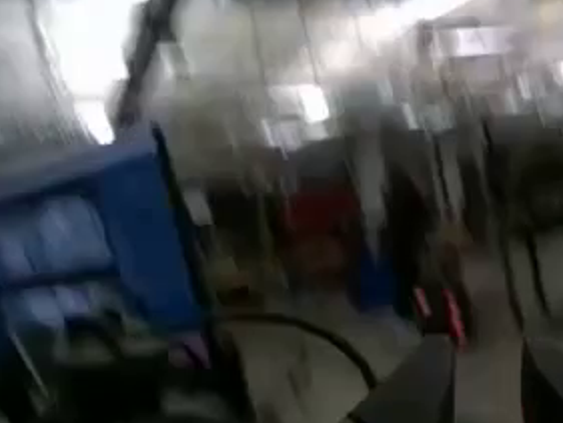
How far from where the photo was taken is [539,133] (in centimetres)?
510.3

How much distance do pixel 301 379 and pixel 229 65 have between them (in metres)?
2.498

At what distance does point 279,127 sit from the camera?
538.0cm

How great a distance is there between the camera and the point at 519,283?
5.314 m

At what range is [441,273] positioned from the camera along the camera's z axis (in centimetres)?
530.0

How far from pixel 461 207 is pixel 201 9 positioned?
8.355ft

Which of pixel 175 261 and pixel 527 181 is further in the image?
pixel 527 181

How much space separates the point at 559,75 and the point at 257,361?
11.313 ft

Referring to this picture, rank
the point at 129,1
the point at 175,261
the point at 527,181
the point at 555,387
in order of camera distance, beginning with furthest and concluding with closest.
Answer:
the point at 527,181 → the point at 129,1 → the point at 175,261 → the point at 555,387

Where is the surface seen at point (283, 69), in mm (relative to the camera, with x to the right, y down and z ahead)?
(38, -1119, 5329)

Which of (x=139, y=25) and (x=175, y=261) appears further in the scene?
(x=139, y=25)

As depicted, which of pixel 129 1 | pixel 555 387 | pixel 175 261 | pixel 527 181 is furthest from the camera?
pixel 527 181

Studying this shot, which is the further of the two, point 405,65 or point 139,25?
point 405,65

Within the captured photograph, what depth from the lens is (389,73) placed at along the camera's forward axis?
17.354 feet

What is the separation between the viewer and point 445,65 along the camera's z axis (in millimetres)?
5261

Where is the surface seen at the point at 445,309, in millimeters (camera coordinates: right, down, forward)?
(1351, 812, 5228)

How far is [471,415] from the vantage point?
3.583m

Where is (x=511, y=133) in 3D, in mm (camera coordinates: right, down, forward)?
(1888, -656, 5163)

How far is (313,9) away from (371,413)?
5.447 metres

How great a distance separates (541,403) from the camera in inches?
3.18

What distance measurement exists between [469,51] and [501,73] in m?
0.319

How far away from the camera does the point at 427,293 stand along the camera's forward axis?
5.316 m

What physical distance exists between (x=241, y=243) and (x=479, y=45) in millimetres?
2541
